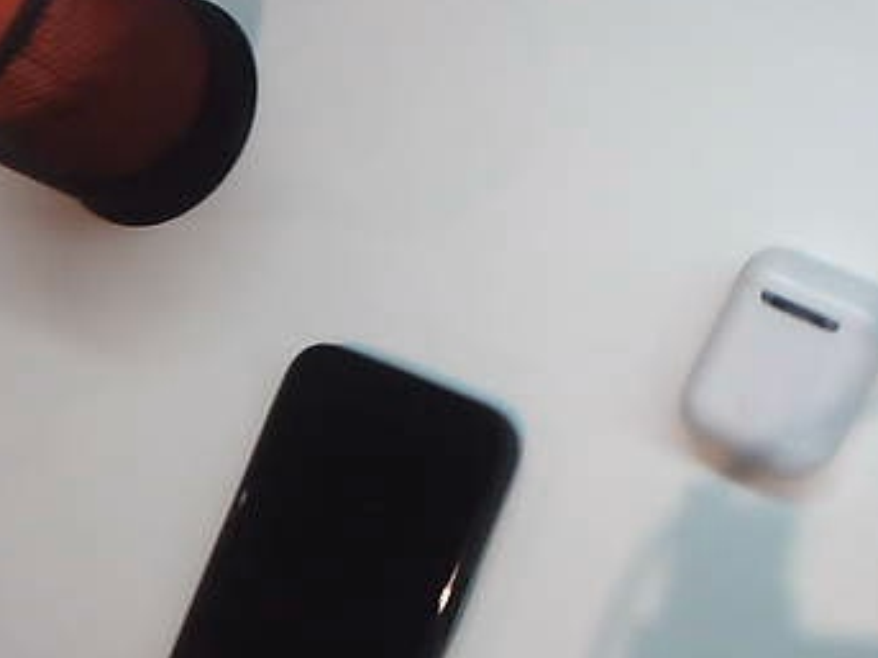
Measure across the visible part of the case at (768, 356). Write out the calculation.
True size ≈ 4.3 cm
Edge pixels: (713, 327), (861, 404)
Size in the image = √((861 - 713)² + (404 - 327)²) = 167 px
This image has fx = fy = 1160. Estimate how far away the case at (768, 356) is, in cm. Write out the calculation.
Depth = focal length × true size / size in the image = 1160 × 4.3 / 167 = 29.9 cm
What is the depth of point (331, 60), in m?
0.39
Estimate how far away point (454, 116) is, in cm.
37.1
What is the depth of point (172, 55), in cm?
36.2
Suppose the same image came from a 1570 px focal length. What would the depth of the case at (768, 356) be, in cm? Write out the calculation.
Depth = focal length × true size / size in the image = 1570 × 4.3 / 167 = 40.4 cm
